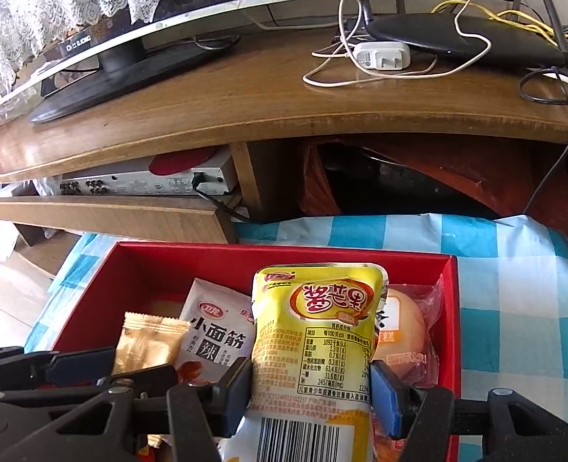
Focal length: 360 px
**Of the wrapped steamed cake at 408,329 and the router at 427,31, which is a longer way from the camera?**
the router

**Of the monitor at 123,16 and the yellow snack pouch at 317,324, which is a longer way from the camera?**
the monitor

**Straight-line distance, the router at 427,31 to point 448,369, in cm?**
35.8 cm

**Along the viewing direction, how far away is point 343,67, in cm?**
35.2 cm

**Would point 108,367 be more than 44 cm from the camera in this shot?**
no

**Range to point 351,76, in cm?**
32.7 cm

